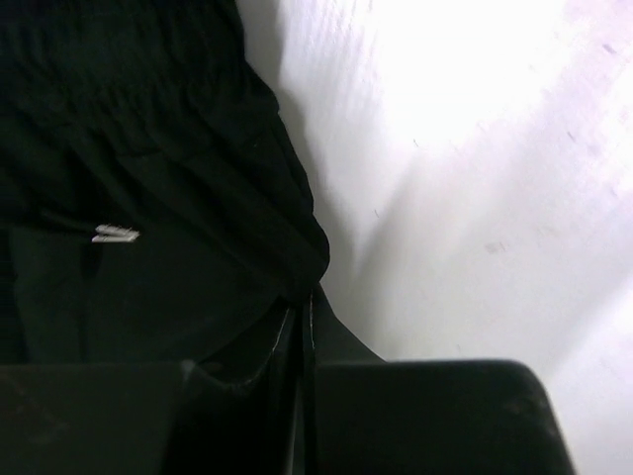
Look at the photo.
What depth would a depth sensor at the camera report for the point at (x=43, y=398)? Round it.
Somewhere near 3 cm.
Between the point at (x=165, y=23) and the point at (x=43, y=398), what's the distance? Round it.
Close to 13 cm.
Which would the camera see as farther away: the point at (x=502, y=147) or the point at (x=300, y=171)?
The point at (x=300, y=171), by depth.
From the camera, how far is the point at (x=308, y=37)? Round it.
The camera is 12 cm from the point at (x=308, y=37).
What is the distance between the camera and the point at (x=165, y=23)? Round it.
That's 13 cm.
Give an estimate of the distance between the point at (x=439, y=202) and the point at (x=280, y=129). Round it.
~6 cm
